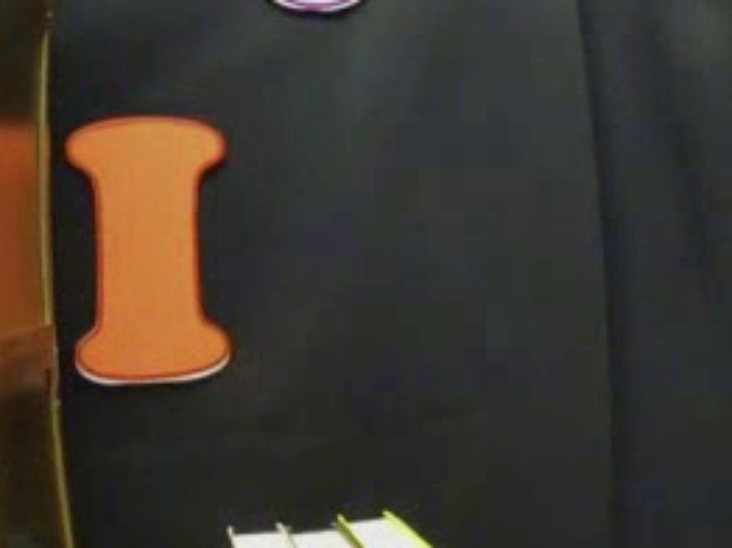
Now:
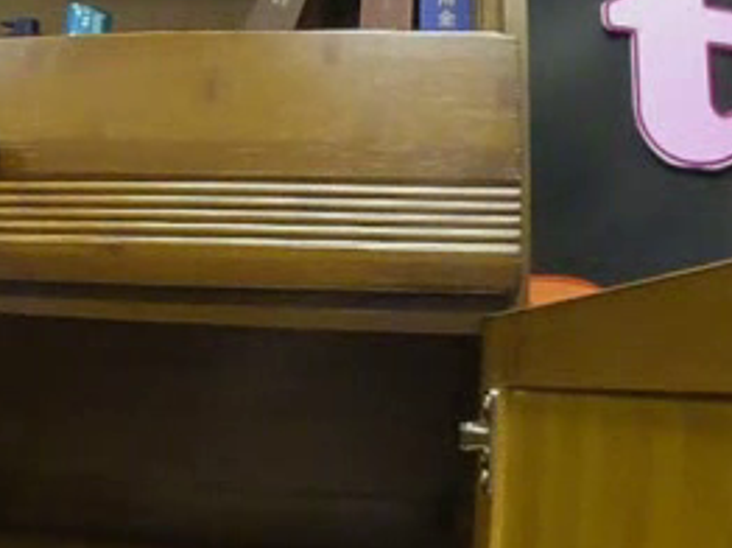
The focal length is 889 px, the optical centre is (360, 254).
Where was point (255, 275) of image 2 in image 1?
out of view
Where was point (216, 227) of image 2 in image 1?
out of view
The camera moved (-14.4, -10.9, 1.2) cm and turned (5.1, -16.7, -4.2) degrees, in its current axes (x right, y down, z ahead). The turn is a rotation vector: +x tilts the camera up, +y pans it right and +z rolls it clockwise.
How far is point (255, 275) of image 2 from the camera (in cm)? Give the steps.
Match in image 1: out of view, so can't triangulate
Estimated depth ≈ 42.2 cm
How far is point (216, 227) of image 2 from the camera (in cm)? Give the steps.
Match in image 1: out of view, so can't triangulate
Estimated depth ≈ 42.7 cm
